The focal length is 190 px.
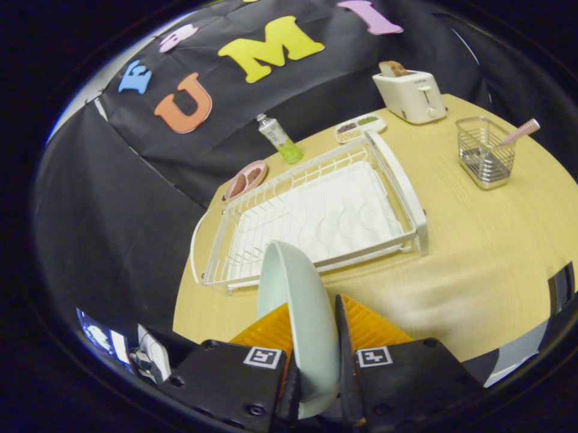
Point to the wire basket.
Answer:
[485, 153]

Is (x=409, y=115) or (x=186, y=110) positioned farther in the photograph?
(x=186, y=110)

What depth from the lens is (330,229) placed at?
326mm

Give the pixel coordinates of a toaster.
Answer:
[410,93]

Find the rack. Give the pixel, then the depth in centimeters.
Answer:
(317,216), 36.5 centimeters

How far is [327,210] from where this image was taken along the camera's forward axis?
0.362 meters

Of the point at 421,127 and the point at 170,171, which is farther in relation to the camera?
the point at 170,171

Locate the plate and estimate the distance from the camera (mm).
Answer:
[301, 300], 97 mm

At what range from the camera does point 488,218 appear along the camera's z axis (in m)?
0.163

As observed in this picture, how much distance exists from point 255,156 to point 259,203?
17.22 inches

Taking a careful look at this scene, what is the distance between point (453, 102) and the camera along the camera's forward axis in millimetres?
369

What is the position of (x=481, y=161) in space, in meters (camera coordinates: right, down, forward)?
(0.292, -0.106, 0.173)

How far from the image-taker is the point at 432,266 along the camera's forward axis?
7.07 inches

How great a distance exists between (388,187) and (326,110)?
552mm

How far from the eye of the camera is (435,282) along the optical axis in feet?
0.539

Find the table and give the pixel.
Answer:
[492,252]

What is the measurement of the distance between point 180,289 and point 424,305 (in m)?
0.685

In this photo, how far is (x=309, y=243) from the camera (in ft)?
1.073

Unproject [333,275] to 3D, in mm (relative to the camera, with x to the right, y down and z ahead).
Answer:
(61, 96, 256)

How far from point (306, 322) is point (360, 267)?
0.593 ft

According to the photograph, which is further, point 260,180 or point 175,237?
point 175,237

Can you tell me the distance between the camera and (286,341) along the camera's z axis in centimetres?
8.1

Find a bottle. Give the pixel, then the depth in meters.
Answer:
(280, 139), 0.548 meters
